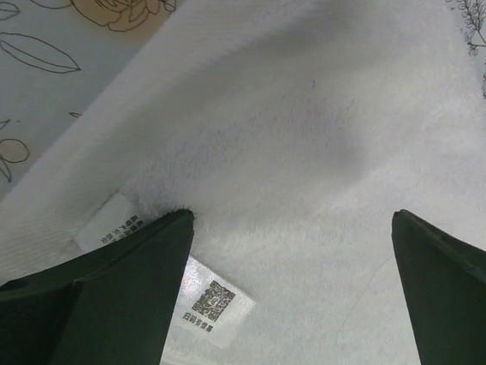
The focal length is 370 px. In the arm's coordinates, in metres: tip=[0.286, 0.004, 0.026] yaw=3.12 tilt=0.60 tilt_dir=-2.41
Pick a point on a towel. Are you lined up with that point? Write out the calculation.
Towel: pixel (289, 118)
Going straight down, the gripper lands at: (273, 196)
Gap right in the image ≈ 0.009 m
Gap up in the image ≈ 0.034 m
Image right, in the arm's axes = (cos(yaw), sin(yaw)) = (cos(3.12), sin(3.12)) = (-1.000, 0.022)
Image up, in the arm's axes = (-sin(yaw), cos(yaw)) = (-0.022, -1.000)
Move = gap right · image right + gap up · image up = 0.009 · (-1.000, 0.022) + 0.034 · (-0.022, -1.000) = (-0.010, -0.034) m
Goal = tip + move = (0.286, 0.004) + (-0.010, -0.034) = (0.276, -0.030) m
Distance to move = √((-0.010)² + (-0.034)²) = 0.035 m
Lined up (within 0.02 m)? 0.035 ≥ 0.02, so no
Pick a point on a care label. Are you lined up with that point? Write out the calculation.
Care label: pixel (214, 307)
Going straight down, the gripper lands at: (273, 196)
Gap right in the image ≈ -0.032 m
Gap up in the image ≈ -0.050 m
Image right, in the arm's axes = (cos(yaw), sin(yaw)) = (cos(3.12), sin(3.12)) = (-1.000, 0.022)
Image up, in the arm's axes = (-sin(yaw), cos(yaw)) = (-0.022, -1.000)
Move = gap right · image right + gap up · image up = -0.032 · (-1.000, 0.022) + (-0.050) · (-0.022, -1.000) = (0.033, 0.049) m
Goal = tip + move = (0.286, 0.004) + (0.033, 0.049) = (0.319, 0.053) m
Distance to move = √(0.033² + 0.049²) = 0.059 m
Lined up (within 0.02 m)? 0.059 ≥ 0.02, so no
